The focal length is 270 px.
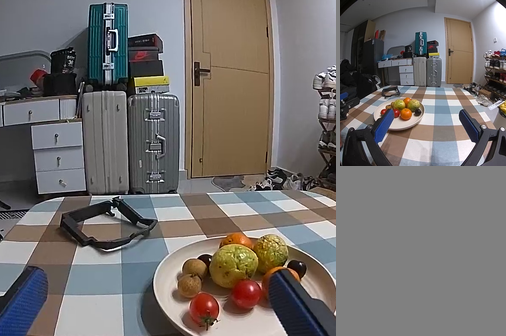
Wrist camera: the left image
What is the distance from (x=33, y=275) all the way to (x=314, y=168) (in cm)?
244.2

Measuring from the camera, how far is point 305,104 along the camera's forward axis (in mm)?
2188

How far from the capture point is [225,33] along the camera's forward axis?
7.456 feet

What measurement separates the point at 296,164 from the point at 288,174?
15.8 cm

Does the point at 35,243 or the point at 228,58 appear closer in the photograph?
the point at 35,243

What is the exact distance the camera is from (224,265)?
253 millimetres

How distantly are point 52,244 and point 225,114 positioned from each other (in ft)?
7.553

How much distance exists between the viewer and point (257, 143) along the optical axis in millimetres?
2616

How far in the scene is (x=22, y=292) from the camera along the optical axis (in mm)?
79

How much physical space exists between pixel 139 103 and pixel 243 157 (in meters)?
1.330

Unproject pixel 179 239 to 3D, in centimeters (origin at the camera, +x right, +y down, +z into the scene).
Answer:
(1.8, 10.8, 39.3)

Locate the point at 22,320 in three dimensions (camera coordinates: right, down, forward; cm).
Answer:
(-5.3, 5.4, 7.4)

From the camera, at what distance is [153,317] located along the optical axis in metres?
0.227

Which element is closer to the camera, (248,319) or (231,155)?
(248,319)

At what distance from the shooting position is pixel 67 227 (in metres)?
0.386

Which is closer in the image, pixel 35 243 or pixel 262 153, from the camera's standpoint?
pixel 35 243

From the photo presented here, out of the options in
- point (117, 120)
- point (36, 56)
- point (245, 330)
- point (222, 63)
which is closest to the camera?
point (245, 330)

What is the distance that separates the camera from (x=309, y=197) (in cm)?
59.2

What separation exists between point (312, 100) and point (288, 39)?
0.714m

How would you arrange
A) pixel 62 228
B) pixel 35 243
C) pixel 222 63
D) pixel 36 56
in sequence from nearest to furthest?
pixel 35 243 → pixel 62 228 → pixel 36 56 → pixel 222 63

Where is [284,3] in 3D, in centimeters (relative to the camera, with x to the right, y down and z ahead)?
(121.8, -174.3, 219.2)

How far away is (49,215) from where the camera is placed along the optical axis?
47.1 cm

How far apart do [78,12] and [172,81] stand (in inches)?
41.30
